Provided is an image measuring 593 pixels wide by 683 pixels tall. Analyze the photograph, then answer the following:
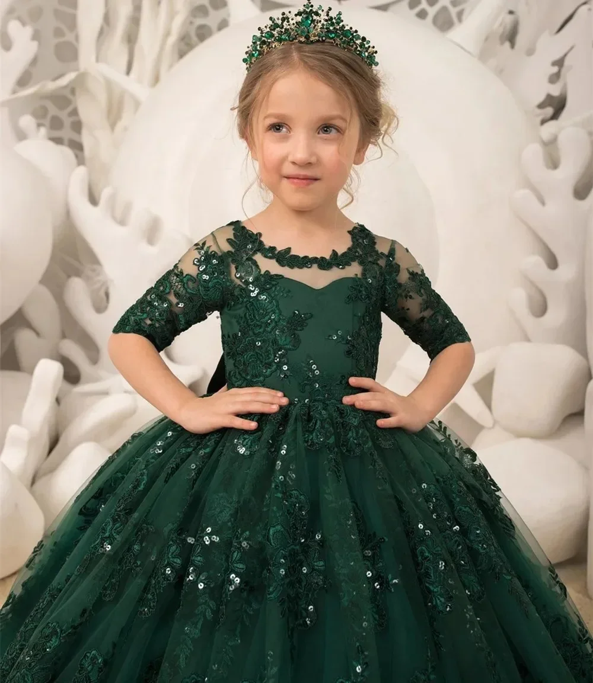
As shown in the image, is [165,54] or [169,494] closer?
[169,494]

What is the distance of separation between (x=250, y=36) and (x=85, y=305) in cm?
86

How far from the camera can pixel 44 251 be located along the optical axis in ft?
7.00

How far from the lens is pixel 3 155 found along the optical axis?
208cm

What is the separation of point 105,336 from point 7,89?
2.40 feet

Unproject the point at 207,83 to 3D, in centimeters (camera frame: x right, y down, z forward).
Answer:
(-23, -68, 206)

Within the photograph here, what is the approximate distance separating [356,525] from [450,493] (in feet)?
0.67

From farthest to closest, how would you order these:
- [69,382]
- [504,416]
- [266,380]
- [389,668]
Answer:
[69,382], [504,416], [266,380], [389,668]

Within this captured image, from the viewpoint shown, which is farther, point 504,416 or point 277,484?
point 504,416

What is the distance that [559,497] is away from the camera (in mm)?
1812

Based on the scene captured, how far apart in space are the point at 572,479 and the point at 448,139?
0.89m

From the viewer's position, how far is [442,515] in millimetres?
1084

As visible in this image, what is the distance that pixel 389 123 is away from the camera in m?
1.34

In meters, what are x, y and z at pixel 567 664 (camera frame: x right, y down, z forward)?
(0.40, 0.47, 1.15)

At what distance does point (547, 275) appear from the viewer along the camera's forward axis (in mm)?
1945

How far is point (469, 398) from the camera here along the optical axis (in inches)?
77.6

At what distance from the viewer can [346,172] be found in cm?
123

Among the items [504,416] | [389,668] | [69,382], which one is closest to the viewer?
[389,668]

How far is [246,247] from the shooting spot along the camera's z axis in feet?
4.06

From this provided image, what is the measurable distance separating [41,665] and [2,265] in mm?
1305

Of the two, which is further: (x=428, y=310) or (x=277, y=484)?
(x=428, y=310)

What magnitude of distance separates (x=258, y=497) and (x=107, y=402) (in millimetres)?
1042

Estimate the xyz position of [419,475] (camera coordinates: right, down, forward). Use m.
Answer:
(0.18, 0.19, 1.13)
